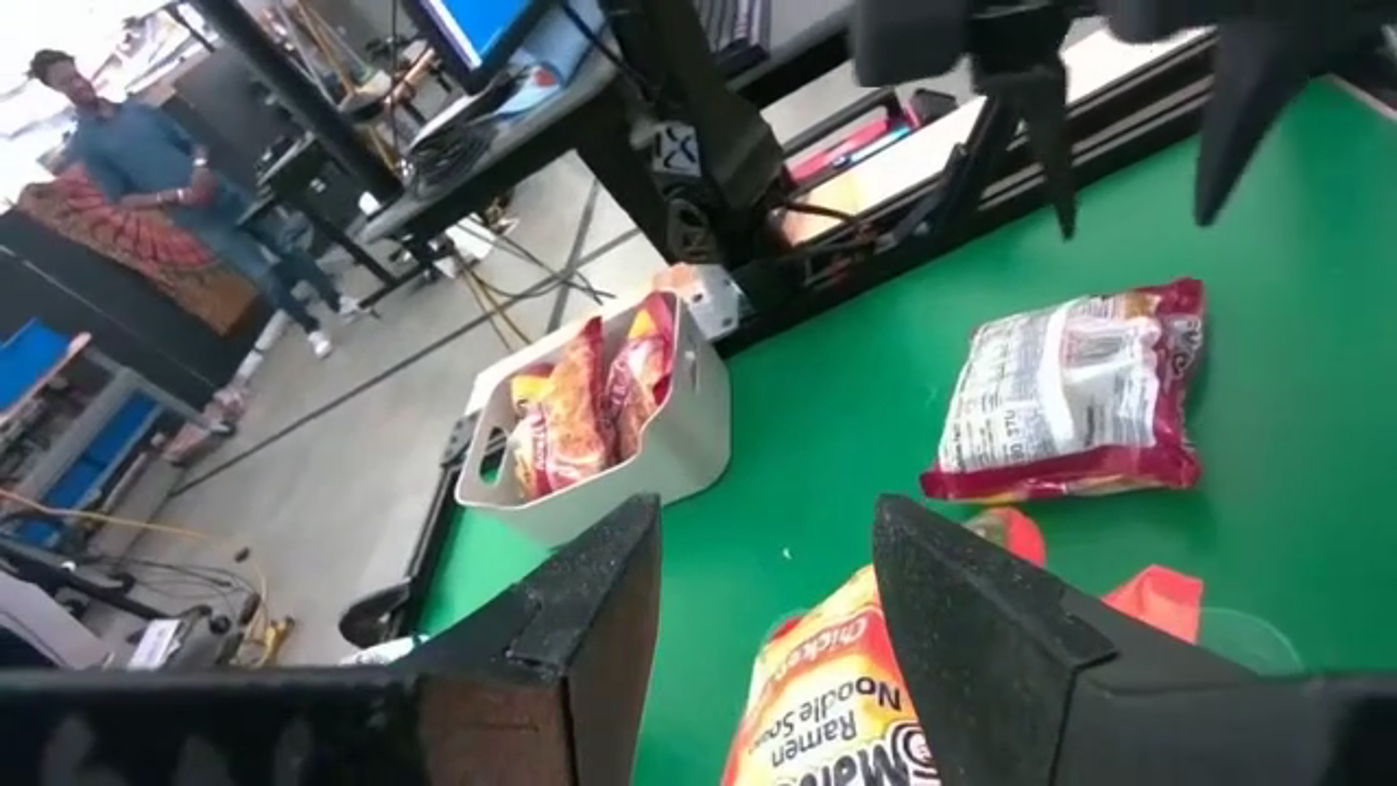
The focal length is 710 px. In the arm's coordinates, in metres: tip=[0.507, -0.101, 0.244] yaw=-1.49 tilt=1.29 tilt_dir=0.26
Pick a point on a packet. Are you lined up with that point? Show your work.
Packet: at (1064, 422)
Going straight down, the gripper lands: below the picture
Error right in the picture ≈ 0.063 m
Error up in the picture ≈ 0.167 m
Picture right, in the arm's axes = (cos(yaw), sin(yaw)) = (cos(-1.49), sin(-1.49)) = (0.081, -0.997)
Picture up, in the arm's axes = (-sin(yaw), cos(yaw)) = (0.997, 0.081)
Move = error right * picture right + error up * picture up = 0.063 * (0.081, -0.997) + 0.167 * (0.997, 0.081) = (0.172, -0.049) m
New position = tip + move = (0.507, -0.101) + (0.172, -0.049) = (0.679, -0.150) m
Distance to move = sqrt(0.172^2 + (-0.049)^2) = 0.179 m
Lined up (within 0.02 m)? 0.179 >= 0.02, so no
